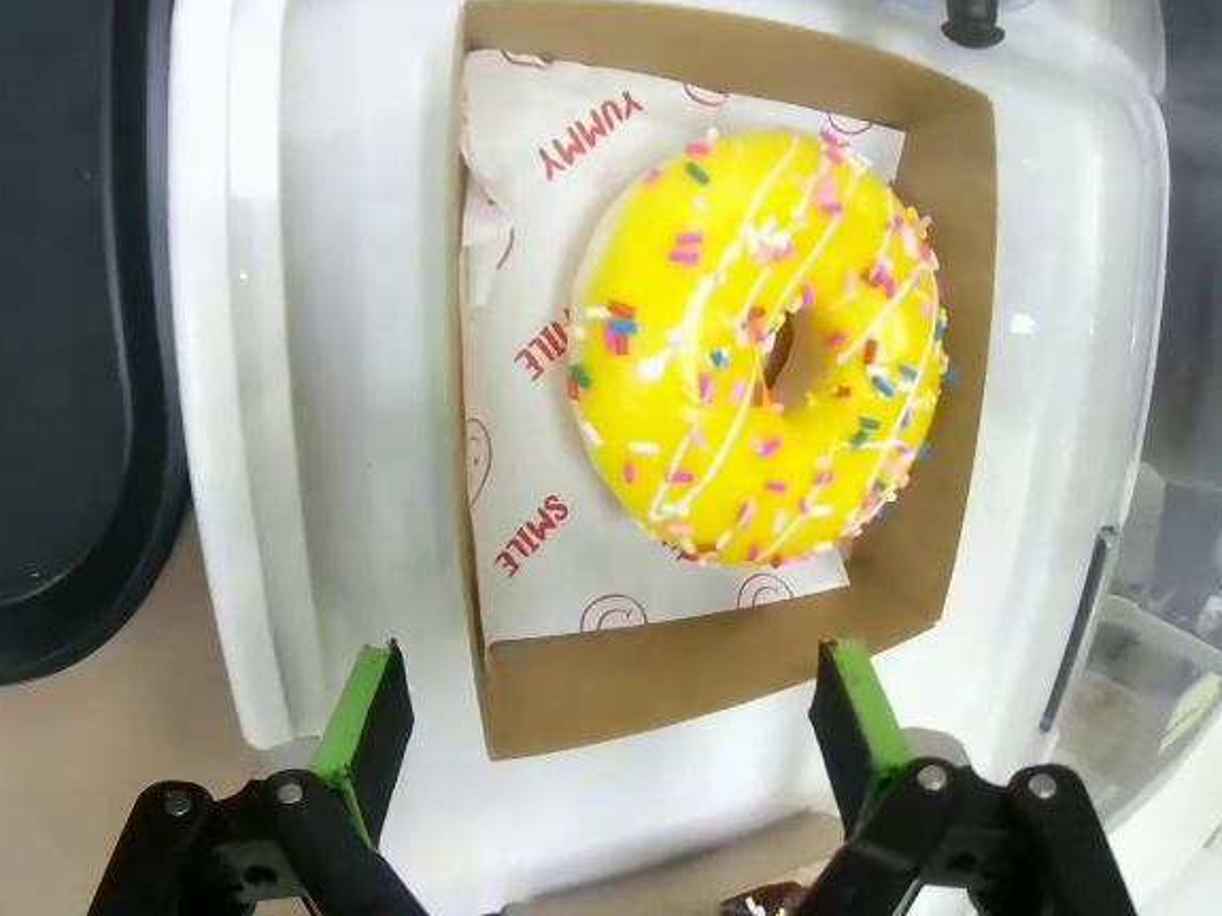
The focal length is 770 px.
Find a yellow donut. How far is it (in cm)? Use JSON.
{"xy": [753, 230], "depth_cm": 13.5}
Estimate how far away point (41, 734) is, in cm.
14.2
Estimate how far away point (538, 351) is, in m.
0.161
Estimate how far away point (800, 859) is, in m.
0.217
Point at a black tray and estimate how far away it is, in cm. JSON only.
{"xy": [39, 411], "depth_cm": 12.8}
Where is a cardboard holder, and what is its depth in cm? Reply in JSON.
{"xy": [587, 687], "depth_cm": 16.7}
